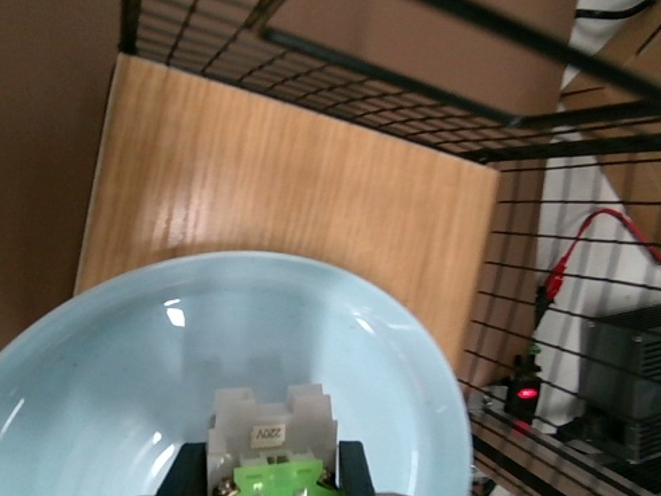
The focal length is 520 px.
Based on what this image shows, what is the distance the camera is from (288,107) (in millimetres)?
183

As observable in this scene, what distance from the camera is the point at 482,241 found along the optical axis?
0.22 meters

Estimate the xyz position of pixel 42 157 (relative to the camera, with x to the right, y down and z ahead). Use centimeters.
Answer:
(-16.5, -5.2, 29.1)

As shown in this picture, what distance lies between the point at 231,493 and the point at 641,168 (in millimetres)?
431

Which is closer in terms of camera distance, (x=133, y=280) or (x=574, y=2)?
(x=133, y=280)

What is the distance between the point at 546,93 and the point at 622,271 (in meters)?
0.19

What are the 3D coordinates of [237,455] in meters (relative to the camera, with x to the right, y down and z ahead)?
(-0.026, 0.057, 0.140)

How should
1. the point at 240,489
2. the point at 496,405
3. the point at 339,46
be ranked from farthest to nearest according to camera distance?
the point at 496,405, the point at 339,46, the point at 240,489

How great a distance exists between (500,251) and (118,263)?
1.096 feet

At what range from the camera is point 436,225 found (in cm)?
21.0

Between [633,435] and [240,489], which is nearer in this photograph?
[240,489]

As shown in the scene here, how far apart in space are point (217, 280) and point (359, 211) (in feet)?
0.20

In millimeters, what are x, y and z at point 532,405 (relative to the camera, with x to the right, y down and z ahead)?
(172, 134, 442)

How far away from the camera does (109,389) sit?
160mm

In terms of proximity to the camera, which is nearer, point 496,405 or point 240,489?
point 240,489

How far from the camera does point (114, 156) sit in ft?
0.53

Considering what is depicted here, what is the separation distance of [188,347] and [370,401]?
0.247 feet

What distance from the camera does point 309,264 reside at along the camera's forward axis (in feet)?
0.55

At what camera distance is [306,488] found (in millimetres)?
139

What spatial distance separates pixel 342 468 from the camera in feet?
0.46

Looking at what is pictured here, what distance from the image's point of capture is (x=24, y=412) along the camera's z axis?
145 millimetres

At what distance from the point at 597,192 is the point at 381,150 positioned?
13.71 inches

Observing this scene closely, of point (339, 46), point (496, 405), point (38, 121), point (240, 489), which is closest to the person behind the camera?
point (240, 489)
